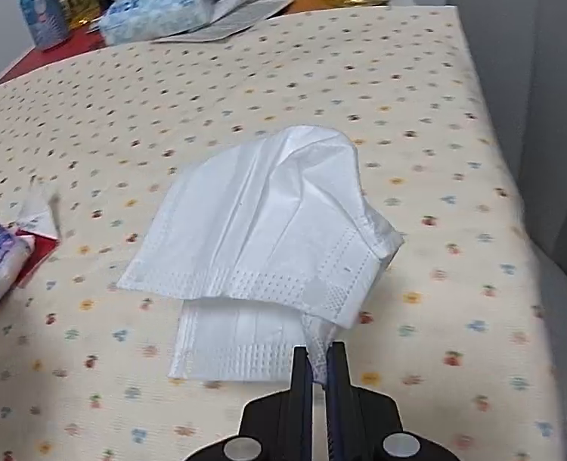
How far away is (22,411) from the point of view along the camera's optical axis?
0.20 m

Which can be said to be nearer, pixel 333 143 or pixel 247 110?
pixel 333 143

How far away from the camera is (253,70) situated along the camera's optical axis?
42.3 centimetres

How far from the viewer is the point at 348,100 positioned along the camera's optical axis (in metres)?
0.36

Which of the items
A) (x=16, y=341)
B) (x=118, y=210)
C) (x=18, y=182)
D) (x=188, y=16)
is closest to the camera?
(x=16, y=341)

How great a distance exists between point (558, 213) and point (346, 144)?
1.714 feet

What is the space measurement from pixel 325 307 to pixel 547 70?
1.702 ft

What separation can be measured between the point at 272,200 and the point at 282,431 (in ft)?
0.28

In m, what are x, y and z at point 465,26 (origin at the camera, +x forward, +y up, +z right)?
(0.526, 0.266, 0.231)

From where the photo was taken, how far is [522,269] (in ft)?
0.72

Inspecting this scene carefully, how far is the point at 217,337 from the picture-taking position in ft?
0.51

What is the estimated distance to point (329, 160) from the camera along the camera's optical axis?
151 millimetres

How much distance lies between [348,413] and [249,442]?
22 mm

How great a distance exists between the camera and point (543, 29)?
1.540ft

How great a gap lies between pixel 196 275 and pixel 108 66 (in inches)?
17.69

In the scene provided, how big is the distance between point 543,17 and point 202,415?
56.4 centimetres

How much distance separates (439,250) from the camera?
235mm

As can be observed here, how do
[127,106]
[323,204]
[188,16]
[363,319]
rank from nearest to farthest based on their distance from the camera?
[323,204] → [363,319] → [127,106] → [188,16]

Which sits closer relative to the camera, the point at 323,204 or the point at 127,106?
the point at 323,204

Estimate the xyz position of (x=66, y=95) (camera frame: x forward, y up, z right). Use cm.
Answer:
(48.4, 15.6, -25.4)

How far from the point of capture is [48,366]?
0.732 feet

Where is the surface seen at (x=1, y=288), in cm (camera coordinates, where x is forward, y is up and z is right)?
(25.5, -3.6, -18.0)

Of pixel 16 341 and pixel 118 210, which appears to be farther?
pixel 118 210
